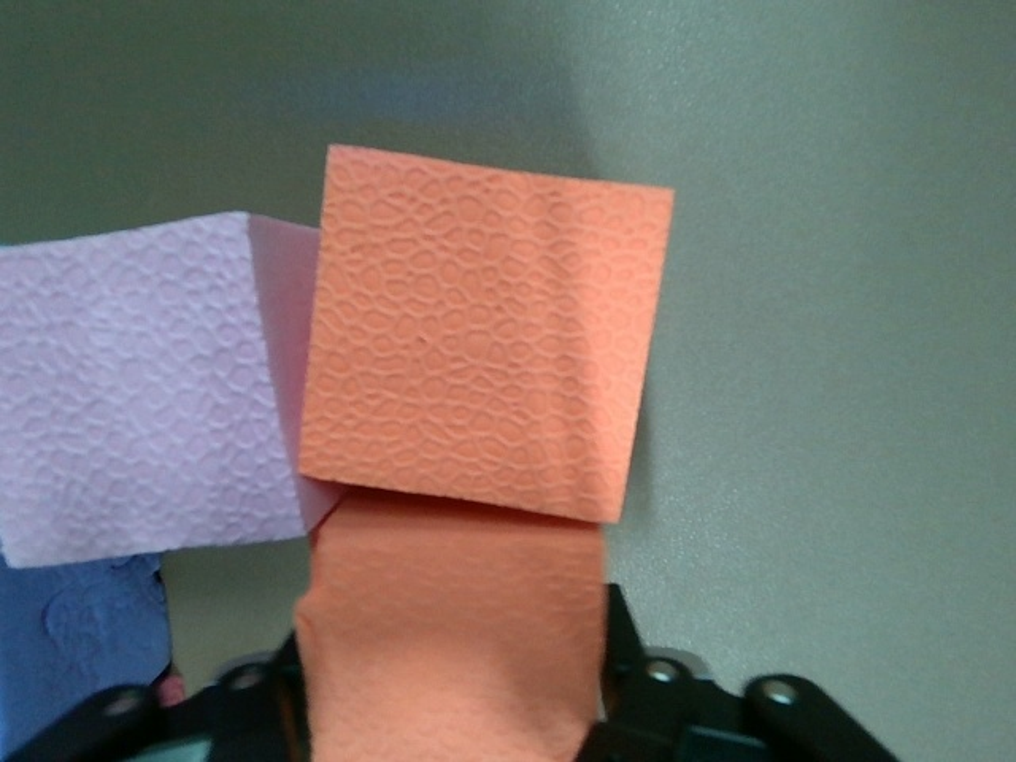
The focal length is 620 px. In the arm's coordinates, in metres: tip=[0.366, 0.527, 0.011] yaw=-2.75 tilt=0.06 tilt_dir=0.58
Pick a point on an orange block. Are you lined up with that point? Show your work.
Orange block: at (453, 635)
Going straight down, the gripper lands at: (471, 607)
Offset right in the image ≈ 0.003 m
Offset up in the image ≈ 0.019 m (as if seen from straight overhead; perspective puts the point's pixel below the landing spot)
Image right, in the arm's axes = (cos(yaw), sin(yaw)) = (cos(-2.75), sin(-2.75)) = (-0.924, -0.382)
Image up, in the arm's axes = (-sin(yaw), cos(yaw)) = (0.382, -0.924)
Move = offset right × image right + offset up × image up = 0.003 × (-0.924, -0.382) + 0.019 × (0.382, -0.924) = (0.004, -0.019) m
Goal = tip + move = (0.366, 0.527) + (0.004, -0.019) = (0.370, 0.508) m
Distance to move = √(0.004² + (-0.019)²) = 0.019 m
Lined up (within 0.02 m)? 0.019 < 0.02, so yes
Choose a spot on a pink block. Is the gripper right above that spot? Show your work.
Pink block: at (143, 389)
Going straight down, the gripper lands at: (471, 607)
Offset right in the image ≈ -0.051 m
Offset up in the image ≈ 0.066 m
Image right, in the arm's axes = (cos(yaw), sin(yaw)) = (cos(-2.75), sin(-2.75)) = (-0.924, -0.382)
Image up, in the arm's axes = (-sin(yaw), cos(yaw)) = (0.382, -0.924)
Move = offset right × image right + offset up × image up = -0.051 × (-0.924, -0.382) + 0.066 × (0.382, -0.924) = (0.072, -0.042) m
Goal = tip + move = (0.366, 0.527) + (0.072, -0.042) = (0.438, 0.485) m
Distance to move = √(0.072² + (-0.042)²) = 0.083 m
Lined up (within 0.02 m)? 0.083 ≥ 0.02, so no
